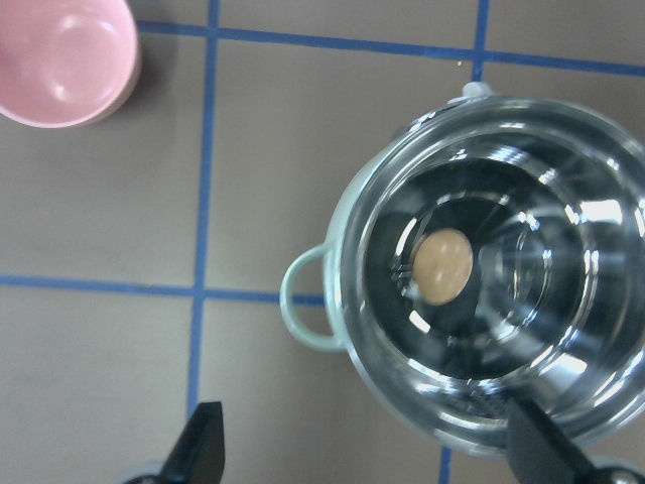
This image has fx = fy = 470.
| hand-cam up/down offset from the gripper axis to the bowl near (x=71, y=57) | Up 7.6 inches. |
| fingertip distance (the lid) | 10.9 inches. |
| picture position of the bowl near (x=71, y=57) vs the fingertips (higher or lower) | Higher. |
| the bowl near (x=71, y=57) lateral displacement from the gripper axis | Left 9.3 inches. |
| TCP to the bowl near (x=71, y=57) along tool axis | 10.6 inches. |
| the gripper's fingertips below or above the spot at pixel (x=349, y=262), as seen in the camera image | Below. |
